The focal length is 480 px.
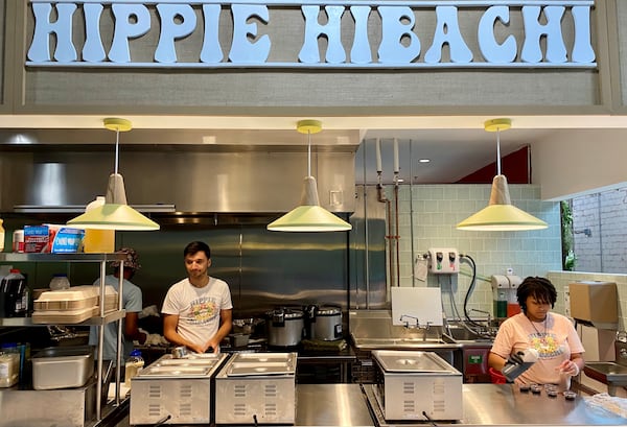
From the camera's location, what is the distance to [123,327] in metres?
3.86

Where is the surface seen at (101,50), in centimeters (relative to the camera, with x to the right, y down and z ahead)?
(-79, -61, 181)

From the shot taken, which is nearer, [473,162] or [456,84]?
[456,84]

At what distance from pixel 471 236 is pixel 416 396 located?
10.3ft

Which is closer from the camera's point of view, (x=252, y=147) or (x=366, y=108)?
(x=366, y=108)

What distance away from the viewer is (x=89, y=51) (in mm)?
1805

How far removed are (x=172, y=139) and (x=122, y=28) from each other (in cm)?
204

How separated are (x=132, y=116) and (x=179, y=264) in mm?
2853

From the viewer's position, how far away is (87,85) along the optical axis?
1.83 metres

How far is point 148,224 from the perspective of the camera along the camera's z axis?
6.64ft

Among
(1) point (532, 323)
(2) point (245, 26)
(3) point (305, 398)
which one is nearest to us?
(2) point (245, 26)

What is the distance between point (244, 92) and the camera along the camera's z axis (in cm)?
184

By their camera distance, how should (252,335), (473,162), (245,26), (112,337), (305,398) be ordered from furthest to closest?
(473,162)
(252,335)
(112,337)
(305,398)
(245,26)

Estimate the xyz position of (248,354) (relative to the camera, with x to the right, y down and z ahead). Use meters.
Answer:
(-0.33, 0.70, 2.42)

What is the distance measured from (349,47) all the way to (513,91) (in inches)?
25.7

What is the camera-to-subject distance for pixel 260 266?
4.54 meters

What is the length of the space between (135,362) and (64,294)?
27.2 inches

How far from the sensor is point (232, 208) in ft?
13.1

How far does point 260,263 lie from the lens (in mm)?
4543

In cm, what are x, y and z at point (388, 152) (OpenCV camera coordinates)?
(83, -67, 538)

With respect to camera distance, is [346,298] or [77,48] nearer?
[77,48]

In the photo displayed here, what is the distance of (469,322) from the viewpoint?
187 inches

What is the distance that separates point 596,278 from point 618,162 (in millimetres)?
993
